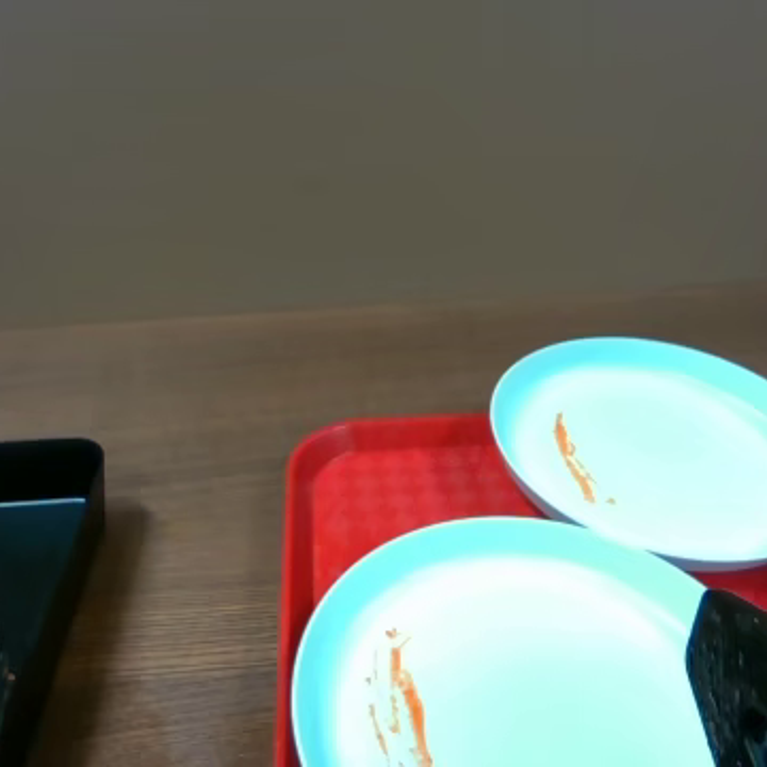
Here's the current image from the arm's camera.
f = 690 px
<question>Which half of the photo should I crop off to keep the pale plate near x=708, y=478, right or left?</question>
<answer>left</answer>
<question>Going by the picture, should the pale plate near x=708, y=478 be shifted right or left to make it more off-centre?</question>
<answer>right</answer>
